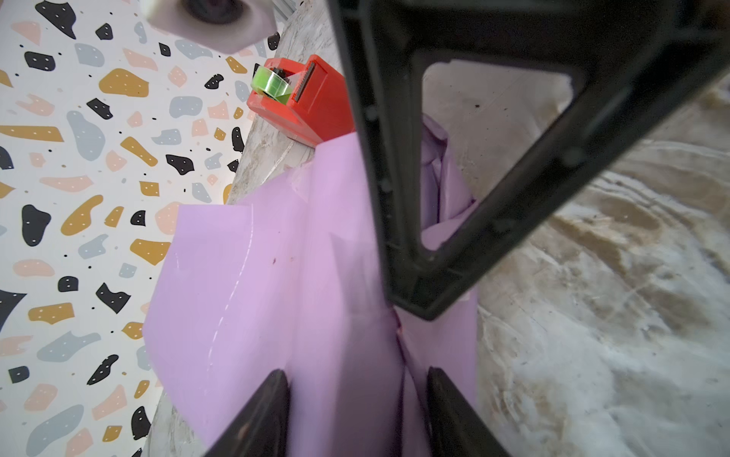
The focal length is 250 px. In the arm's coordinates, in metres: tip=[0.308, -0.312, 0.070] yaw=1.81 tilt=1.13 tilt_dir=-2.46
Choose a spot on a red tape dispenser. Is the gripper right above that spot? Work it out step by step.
Red tape dispenser: pixel (297, 97)
Where the gripper would land: (358, 389)
Error right in the image ≈ -0.052 m
Error up in the image ≈ 0.195 m
Image right, in the arm's axes = (cos(yaw), sin(yaw)) = (cos(1.81), sin(1.81)) = (-0.237, 0.972)
Image up, in the arm's axes = (-sin(yaw), cos(yaw)) = (-0.972, -0.237)
Move = error right × image right + error up × image up = -0.052 × (-0.237, 0.972) + 0.195 × (-0.972, -0.237) = (-0.177, -0.097) m
New position = tip + move = (0.308, -0.312) + (-0.177, -0.097) = (0.131, -0.409) m
Length of the move = √((-0.177)² + (-0.097)²) = 0.202 m
Lined up (within 0.02 m)? 0.202 ≥ 0.02, so no
